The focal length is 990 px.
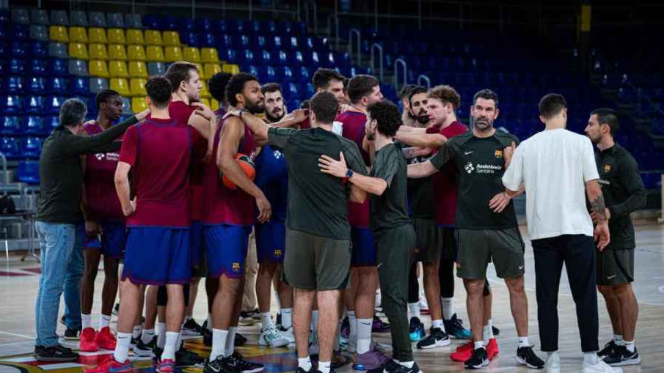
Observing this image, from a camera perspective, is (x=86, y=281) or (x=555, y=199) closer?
(x=555, y=199)

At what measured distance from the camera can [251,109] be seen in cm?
770

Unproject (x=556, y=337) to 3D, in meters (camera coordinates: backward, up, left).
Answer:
(-7.38, -1.13, -1.67)

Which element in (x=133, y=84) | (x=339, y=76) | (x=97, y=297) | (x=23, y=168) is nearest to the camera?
(x=339, y=76)

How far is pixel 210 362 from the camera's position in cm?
737

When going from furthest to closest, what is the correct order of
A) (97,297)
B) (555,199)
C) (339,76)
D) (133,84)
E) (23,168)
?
(133,84)
(23,168)
(97,297)
(339,76)
(555,199)

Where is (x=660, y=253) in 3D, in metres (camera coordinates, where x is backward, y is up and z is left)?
(-15.92, -1.09, -5.29)

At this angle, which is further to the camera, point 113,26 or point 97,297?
point 113,26

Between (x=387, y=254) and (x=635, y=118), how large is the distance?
20891 mm

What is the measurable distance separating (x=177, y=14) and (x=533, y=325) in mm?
17508

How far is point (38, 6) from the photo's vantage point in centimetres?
2162

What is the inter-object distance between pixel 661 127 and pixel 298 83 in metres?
10.4

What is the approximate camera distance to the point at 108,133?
7.89 metres

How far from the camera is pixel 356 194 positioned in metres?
7.23

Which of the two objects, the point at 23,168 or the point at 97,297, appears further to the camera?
the point at 23,168

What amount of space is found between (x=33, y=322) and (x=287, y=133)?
4249mm

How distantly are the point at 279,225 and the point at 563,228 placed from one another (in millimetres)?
2550

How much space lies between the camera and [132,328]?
7.36 m

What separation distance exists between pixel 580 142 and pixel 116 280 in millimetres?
4238

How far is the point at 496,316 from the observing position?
10270 millimetres

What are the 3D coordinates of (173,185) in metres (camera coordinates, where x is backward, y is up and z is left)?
(-7.37, 0.01, 1.19)

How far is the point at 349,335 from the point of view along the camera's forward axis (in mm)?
8680

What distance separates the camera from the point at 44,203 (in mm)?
8301
